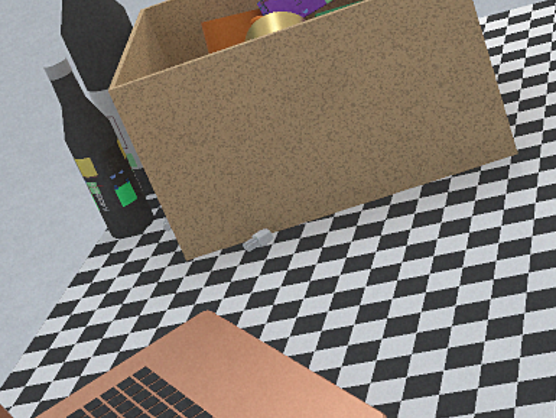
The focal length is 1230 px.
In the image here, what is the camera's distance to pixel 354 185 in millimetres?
1396

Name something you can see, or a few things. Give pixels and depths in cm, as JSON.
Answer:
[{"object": "bottle", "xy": [98, 155], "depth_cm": 152.0}]

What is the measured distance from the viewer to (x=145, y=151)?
1.383 meters

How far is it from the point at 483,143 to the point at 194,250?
353mm

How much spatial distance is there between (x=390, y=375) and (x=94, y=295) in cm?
48.6

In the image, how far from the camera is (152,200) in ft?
5.399

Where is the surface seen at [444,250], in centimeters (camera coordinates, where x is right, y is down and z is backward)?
(16.8, 4.2, -124.1)

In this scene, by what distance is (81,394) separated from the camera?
4.023 ft

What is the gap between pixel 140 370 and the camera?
1.222 m

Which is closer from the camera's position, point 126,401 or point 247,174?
point 126,401

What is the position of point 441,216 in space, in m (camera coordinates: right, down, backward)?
(0.174, 0.007, -1.310)

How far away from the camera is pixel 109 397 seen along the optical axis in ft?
3.935

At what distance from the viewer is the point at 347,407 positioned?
1.038m

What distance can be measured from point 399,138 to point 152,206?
40.1 centimetres

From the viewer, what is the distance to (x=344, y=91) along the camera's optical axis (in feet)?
4.424

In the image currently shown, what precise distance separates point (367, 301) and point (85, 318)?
363mm
